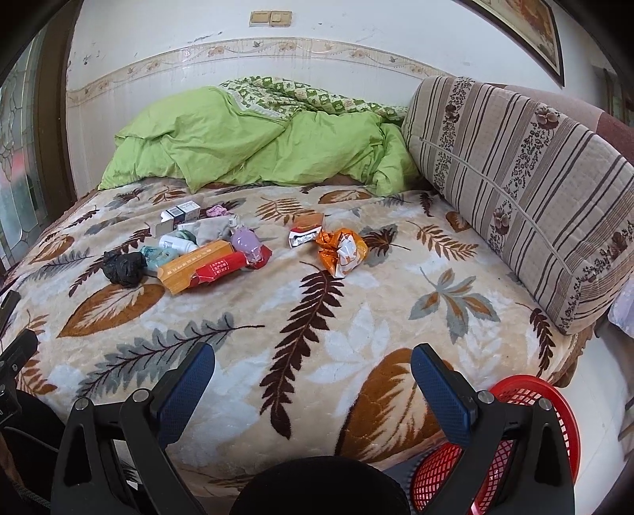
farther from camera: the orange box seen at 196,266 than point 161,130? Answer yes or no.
No.
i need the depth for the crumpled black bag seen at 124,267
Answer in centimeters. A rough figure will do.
About 26 centimeters.
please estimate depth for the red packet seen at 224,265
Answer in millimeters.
About 282 millimeters.
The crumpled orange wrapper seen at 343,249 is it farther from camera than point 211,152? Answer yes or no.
No.
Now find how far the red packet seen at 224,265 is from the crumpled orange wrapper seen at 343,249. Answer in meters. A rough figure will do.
About 0.15 meters.
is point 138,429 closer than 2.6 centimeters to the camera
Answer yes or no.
No.
